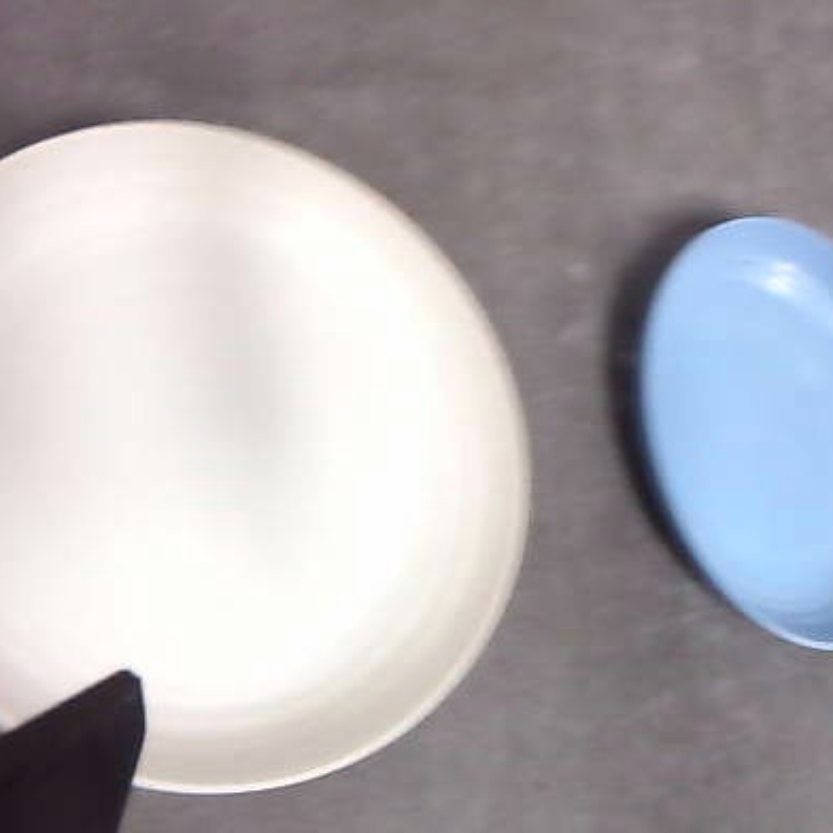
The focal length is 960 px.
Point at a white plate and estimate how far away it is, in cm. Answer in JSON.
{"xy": [181, 449], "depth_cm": 30.7}
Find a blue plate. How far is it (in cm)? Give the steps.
Pixel: (791, 436)
Edge pixels: (788, 219), (788, 640)
Span in pixels = 640 - 219 = 421 px
Actual span ≈ 19.8 cm
Depth = focal length * actual span / span in pixels = 960 * 19.8 / 421 = 45.1 cm
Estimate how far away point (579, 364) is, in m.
0.406
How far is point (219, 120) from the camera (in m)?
0.338
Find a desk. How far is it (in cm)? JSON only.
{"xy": [572, 75], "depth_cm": 43.8}
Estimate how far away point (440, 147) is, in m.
0.388
